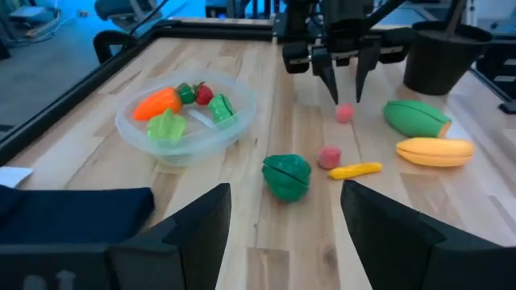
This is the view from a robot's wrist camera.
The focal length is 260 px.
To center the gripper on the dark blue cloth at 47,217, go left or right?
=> left
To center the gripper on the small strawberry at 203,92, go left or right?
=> left
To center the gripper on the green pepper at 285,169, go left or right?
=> right
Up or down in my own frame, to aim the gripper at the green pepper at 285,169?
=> down
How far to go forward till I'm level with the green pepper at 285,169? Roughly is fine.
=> 15 centimeters
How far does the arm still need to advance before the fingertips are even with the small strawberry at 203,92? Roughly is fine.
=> 31 centimeters
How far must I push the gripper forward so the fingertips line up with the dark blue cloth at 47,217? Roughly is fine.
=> 11 centimeters
